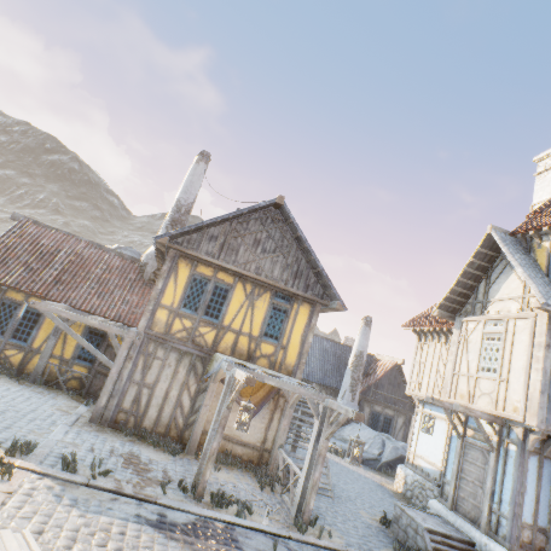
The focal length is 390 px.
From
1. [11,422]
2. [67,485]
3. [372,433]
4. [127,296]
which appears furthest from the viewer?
[372,433]

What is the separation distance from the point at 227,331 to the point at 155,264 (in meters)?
6.00

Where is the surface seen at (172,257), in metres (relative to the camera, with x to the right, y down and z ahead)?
(-3.64, -0.66, 13.44)

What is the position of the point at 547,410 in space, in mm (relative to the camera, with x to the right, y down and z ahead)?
(6992, 3402, 10553)

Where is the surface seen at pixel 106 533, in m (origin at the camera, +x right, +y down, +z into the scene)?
(-2.83, 4.25, 6.87)

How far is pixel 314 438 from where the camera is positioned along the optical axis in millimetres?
10889

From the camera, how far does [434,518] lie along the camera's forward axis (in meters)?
12.1

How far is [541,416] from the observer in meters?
10.5

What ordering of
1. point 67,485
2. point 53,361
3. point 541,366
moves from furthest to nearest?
point 53,361, point 541,366, point 67,485

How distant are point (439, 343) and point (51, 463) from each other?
14.9m

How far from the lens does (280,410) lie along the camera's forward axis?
13917 mm

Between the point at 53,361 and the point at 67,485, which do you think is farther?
the point at 53,361

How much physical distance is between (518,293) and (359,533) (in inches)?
333

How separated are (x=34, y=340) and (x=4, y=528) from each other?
10.2 m

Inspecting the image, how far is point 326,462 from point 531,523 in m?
5.97

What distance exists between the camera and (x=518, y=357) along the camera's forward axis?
11595 millimetres

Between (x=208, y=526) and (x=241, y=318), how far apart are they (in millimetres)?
6507

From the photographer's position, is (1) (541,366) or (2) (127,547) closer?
(2) (127,547)

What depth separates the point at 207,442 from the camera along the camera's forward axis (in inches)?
398

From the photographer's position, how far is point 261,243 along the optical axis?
14098 mm

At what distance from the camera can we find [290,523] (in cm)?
1009

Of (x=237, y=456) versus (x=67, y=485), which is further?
(x=237, y=456)

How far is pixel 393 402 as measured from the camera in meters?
26.5
